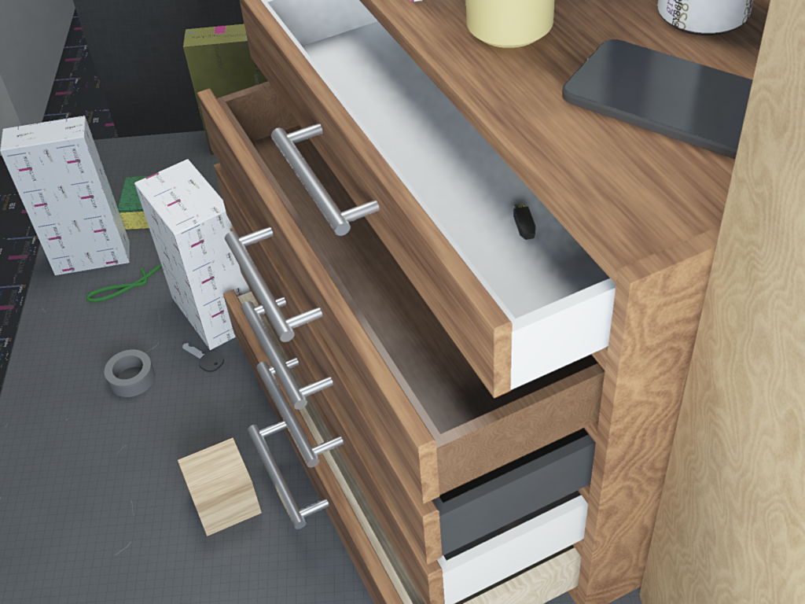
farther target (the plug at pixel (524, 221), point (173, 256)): point (173, 256)
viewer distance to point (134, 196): 125 centimeters
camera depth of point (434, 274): 66 centimeters
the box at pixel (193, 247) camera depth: 102 centimeters
